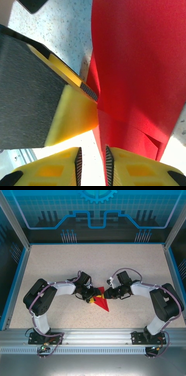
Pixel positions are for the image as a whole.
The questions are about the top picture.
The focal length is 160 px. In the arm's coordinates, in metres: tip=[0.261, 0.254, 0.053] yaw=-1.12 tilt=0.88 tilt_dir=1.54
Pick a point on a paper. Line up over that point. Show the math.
Paper: at (147, 59)
Spot straight below the gripper: (136, 136)
Error right in the picture ≈ 0.009 m
Error up in the picture ≈ 0.059 m
Picture right, in the arm's axes = (cos(yaw), sin(yaw)) = (cos(-1.12), sin(-1.12)) = (0.436, -0.900)
Picture up, in the arm's axes = (-sin(yaw), cos(yaw)) = (0.900, 0.436)
Move = error right * picture right + error up * picture up = 0.009 * (0.436, -0.900) + 0.059 * (0.900, 0.436) = (0.057, 0.018) m
New position = tip + move = (0.261, 0.254) + (0.057, 0.018) = (0.318, 0.272) m
Length of the move = sqrt(0.057^2 + 0.018^2) = 0.060 m
Lined up before the move (within 0.02 m)? 0.060 >= 0.02, so no
